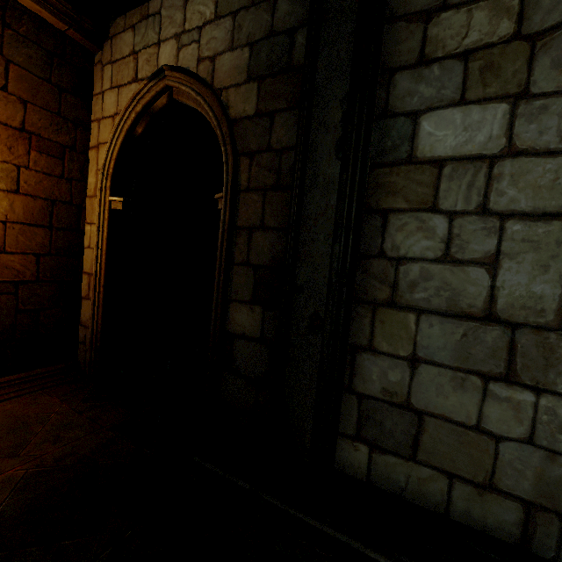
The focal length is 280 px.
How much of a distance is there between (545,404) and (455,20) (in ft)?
8.64

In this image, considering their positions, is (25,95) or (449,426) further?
(25,95)

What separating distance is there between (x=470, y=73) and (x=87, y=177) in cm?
452

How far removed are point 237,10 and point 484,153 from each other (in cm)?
271

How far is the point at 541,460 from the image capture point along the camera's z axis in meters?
1.76

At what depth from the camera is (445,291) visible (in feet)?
6.57

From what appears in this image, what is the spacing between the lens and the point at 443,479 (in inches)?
79.0

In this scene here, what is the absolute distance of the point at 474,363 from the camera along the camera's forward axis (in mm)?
1924

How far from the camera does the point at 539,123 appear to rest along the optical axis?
1760 mm

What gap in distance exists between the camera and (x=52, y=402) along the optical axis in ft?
10.9

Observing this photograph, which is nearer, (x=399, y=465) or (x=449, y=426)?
(x=449, y=426)

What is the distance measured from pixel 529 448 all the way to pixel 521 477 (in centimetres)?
20

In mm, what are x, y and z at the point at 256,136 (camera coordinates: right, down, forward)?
(-230, -1377, 2678)

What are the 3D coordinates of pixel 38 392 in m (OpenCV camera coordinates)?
(-3.03, 1.40, 3.51)

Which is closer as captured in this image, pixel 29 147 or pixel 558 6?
pixel 558 6

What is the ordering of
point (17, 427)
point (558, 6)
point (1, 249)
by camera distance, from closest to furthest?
point (558, 6) < point (17, 427) < point (1, 249)

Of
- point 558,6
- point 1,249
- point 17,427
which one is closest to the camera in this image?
point 558,6

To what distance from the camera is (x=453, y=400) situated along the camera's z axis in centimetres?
198

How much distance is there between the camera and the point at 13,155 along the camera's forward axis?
326 cm

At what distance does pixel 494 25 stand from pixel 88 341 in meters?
5.32

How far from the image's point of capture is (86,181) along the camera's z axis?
13.0 ft

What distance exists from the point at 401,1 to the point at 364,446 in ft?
11.3

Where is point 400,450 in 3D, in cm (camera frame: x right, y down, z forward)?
(91, 128, 213)
